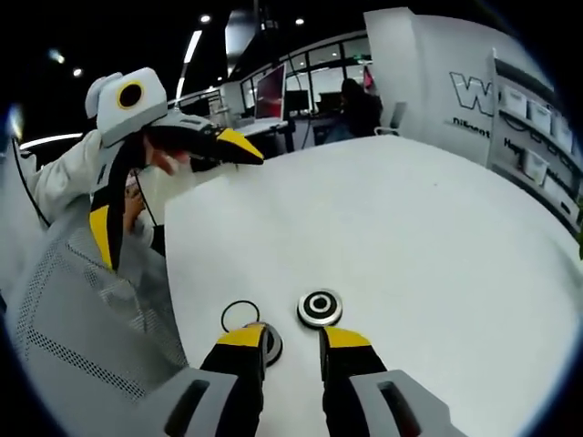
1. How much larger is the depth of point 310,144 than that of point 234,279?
Approximately 1.608 m.
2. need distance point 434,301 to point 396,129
Approximately 2.051 m.
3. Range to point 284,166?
Approximately 0.541 m.
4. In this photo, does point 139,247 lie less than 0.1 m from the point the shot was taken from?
Nope.
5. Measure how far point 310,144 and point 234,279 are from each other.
Approximately 1.887 m.
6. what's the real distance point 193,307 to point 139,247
Approximately 0.154 m.
